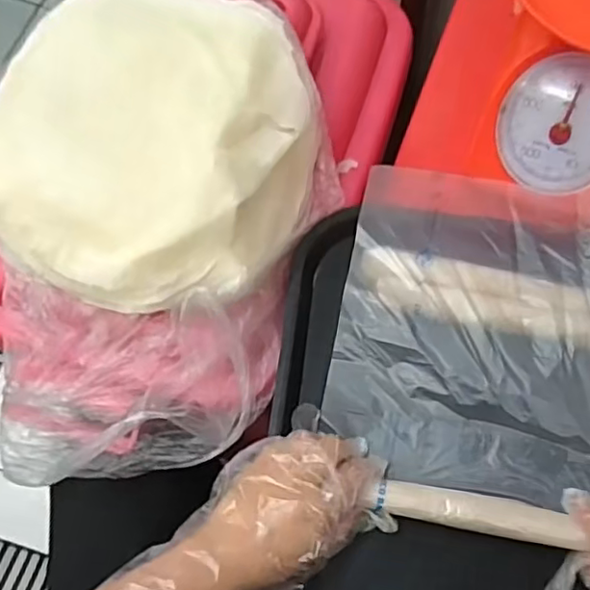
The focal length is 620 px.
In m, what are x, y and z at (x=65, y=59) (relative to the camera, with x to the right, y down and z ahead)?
(-0.164, -0.166, 0.524)

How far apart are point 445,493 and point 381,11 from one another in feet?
1.536

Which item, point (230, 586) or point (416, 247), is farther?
point (416, 247)

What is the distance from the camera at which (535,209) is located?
1.710 ft

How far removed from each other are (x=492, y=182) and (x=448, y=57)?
153mm

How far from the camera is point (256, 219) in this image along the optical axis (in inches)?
19.13

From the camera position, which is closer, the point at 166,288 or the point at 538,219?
the point at 166,288

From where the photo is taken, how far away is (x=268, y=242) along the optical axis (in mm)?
492

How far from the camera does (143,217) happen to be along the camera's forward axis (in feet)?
1.521

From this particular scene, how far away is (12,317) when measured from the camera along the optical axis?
503mm

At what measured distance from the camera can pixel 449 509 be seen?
0.412m

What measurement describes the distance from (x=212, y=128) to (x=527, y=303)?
0.879 feet

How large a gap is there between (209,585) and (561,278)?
351 millimetres

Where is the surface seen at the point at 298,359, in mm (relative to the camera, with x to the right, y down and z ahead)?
(4, 52, 484)

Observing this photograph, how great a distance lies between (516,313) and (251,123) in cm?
24.5

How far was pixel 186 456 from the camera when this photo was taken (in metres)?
0.487

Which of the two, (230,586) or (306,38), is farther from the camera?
(306,38)

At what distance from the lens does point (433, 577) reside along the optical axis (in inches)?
16.91

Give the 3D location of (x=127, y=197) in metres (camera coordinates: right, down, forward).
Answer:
(-0.113, -0.063, 0.470)

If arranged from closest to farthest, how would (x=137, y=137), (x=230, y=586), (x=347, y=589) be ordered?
(x=230, y=586) < (x=347, y=589) < (x=137, y=137)

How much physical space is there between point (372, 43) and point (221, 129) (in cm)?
23.0

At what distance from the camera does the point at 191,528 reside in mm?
392

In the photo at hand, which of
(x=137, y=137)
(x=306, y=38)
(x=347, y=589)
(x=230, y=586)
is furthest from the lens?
(x=306, y=38)
